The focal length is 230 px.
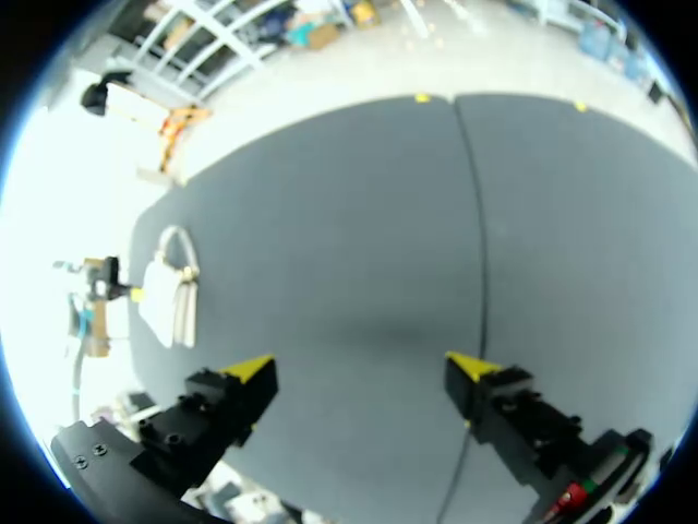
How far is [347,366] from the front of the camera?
0.245 meters

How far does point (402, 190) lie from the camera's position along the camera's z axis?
244mm

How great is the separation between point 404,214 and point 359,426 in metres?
0.249

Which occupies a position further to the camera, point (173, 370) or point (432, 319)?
point (173, 370)

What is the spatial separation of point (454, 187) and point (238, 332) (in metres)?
0.349

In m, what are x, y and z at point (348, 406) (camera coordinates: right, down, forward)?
(-0.013, 0.158, 0.239)

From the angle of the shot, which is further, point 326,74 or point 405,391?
point 326,74

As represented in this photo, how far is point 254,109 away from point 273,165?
6.402 feet

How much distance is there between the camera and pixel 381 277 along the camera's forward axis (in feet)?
0.796

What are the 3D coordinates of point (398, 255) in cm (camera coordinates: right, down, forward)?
(4.1, -1.6, 23.9)

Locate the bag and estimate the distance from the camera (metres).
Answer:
[169,300], 0.327 metres

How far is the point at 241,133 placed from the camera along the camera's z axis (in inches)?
61.09

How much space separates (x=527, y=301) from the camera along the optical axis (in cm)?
18.7

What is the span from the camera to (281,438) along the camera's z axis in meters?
0.267

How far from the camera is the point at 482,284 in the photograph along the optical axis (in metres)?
0.206

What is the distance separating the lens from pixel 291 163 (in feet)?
1.003

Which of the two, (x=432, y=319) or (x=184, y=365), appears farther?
(x=184, y=365)

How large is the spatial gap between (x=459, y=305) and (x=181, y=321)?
0.458 metres
